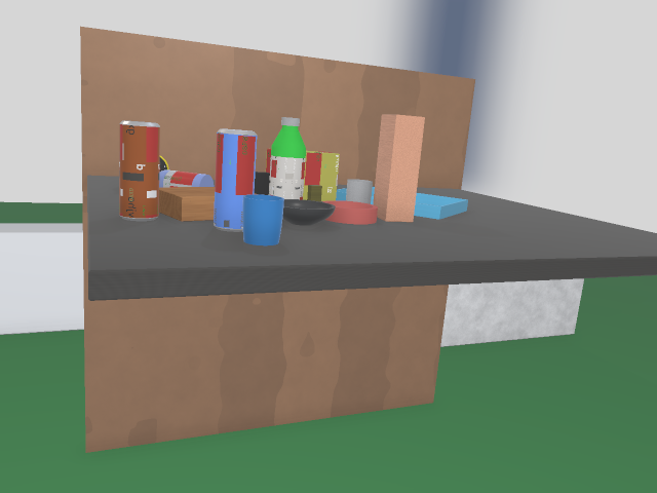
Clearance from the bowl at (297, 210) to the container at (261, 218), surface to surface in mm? 89
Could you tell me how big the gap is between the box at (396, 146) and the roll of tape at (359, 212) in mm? 14
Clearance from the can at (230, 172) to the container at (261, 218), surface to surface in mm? 34
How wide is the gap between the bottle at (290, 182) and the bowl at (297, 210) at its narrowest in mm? 26
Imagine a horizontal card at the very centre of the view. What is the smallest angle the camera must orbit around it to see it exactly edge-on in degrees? 12
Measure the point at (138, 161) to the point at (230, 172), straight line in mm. 130
